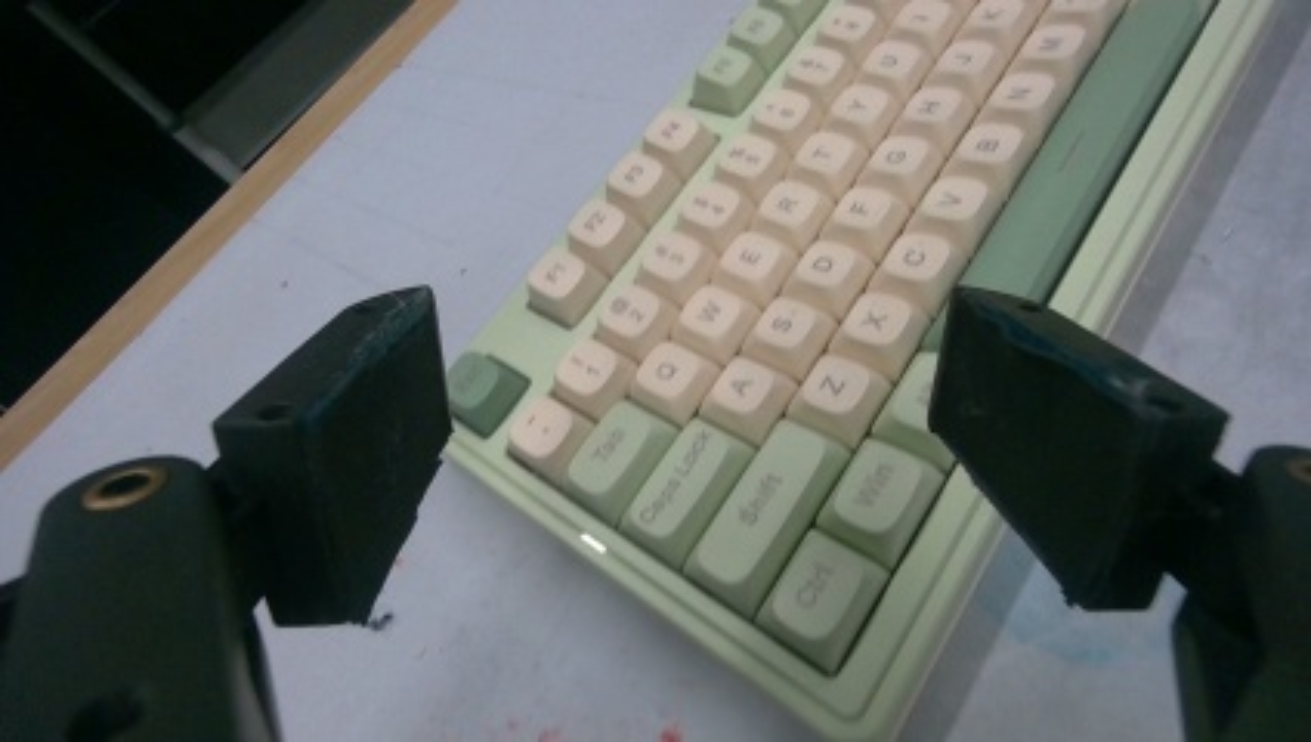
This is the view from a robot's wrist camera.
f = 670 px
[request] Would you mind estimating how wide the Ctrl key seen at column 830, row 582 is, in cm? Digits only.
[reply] 1.6
